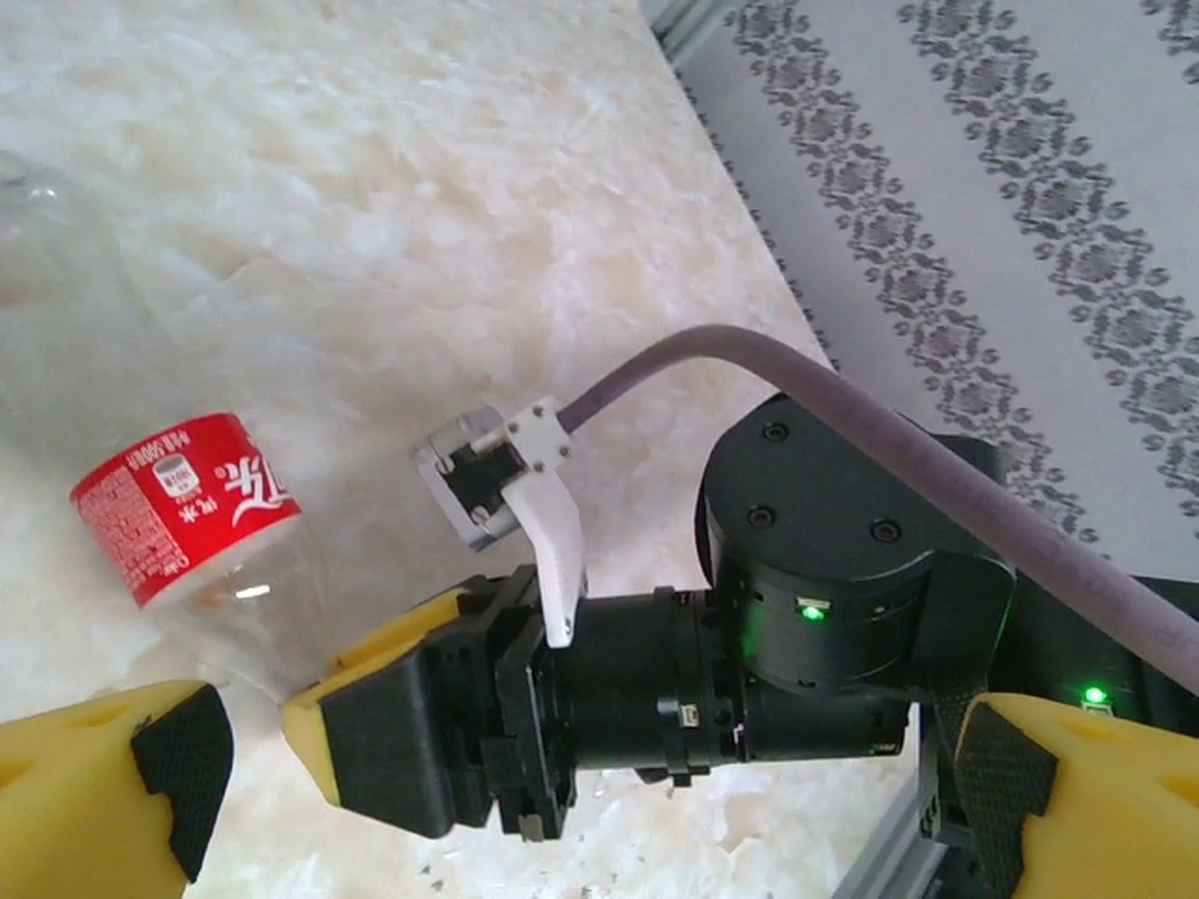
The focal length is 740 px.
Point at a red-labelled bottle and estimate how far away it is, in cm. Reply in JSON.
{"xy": [201, 529], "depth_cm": 23.7}
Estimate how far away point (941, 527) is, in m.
0.159
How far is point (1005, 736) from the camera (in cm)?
8.4
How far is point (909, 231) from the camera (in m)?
0.674
